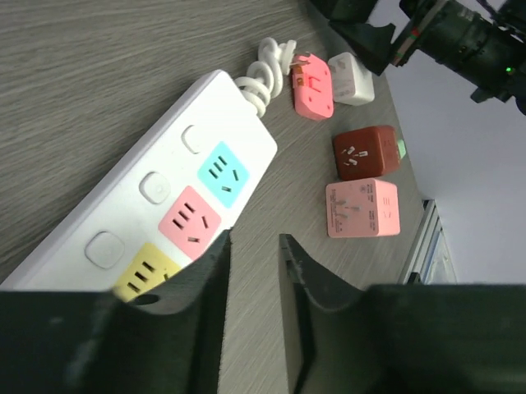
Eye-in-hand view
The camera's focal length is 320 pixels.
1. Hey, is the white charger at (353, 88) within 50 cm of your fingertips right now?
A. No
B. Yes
B
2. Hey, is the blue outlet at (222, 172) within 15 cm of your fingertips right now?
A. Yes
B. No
A
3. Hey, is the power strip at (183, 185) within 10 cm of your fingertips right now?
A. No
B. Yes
B
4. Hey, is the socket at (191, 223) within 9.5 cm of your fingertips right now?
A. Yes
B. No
A
